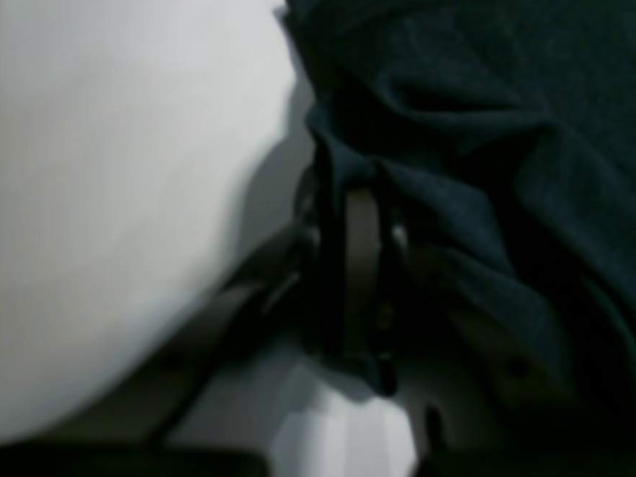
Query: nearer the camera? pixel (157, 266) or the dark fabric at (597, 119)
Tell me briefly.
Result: The nearer to the camera, of pixel (157, 266) and the dark fabric at (597, 119), is pixel (157, 266).
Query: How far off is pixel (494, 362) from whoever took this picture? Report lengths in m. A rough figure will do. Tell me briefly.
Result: Seen from the camera, pixel (494, 362) lies at a depth of 0.06 meters.
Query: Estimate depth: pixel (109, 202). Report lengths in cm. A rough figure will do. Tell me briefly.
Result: The distance from the camera to pixel (109, 202) is 11 centimeters.
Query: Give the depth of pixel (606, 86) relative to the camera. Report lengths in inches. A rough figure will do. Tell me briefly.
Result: From where the picture was taken, pixel (606, 86) is about 6 inches away.
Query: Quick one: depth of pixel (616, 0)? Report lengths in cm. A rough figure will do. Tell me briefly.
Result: The depth of pixel (616, 0) is 14 centimeters.
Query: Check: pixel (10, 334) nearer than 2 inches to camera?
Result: no
